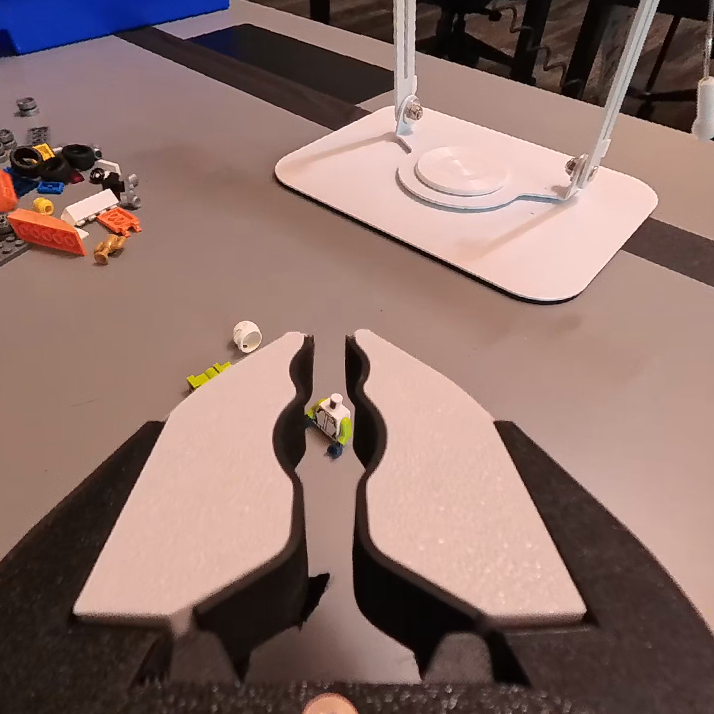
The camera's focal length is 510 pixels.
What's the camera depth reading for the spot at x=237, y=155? 385 mm
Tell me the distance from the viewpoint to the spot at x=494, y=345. 257 mm
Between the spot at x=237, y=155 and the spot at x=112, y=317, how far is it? 186 mm
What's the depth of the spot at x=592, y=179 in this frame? 336 mm
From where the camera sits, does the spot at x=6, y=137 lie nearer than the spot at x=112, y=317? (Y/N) N
